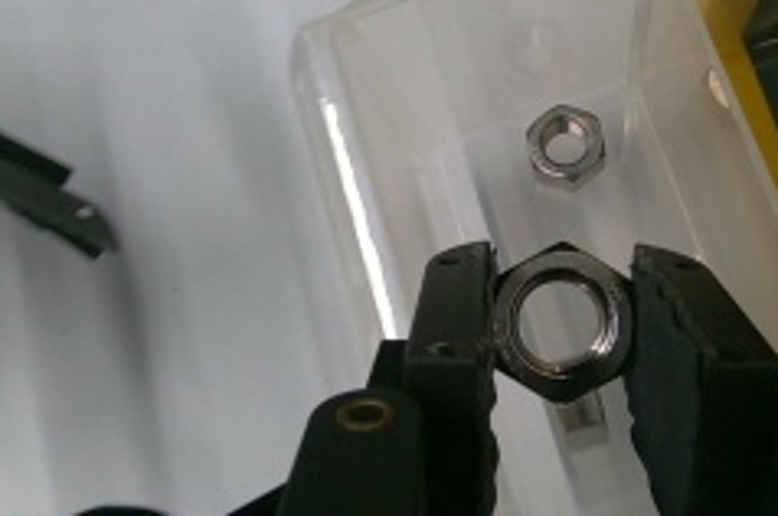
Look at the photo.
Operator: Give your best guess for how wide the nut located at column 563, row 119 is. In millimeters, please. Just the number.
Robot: 21
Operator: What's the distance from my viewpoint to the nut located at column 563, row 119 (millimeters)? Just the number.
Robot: 200
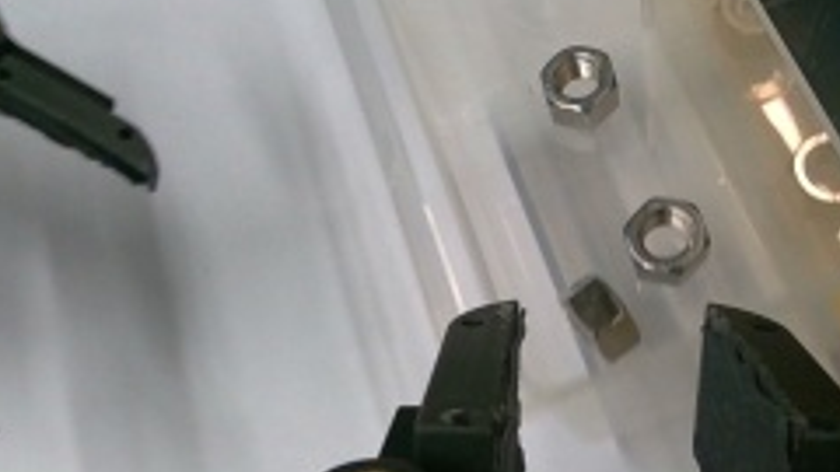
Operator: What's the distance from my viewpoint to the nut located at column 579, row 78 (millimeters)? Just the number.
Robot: 230
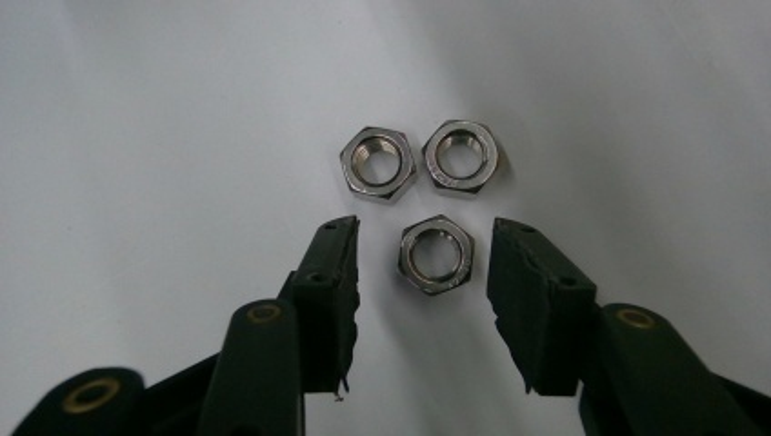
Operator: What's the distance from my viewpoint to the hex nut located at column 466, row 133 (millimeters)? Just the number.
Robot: 121
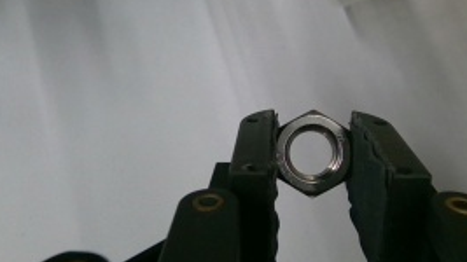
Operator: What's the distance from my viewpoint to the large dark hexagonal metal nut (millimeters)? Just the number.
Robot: 92
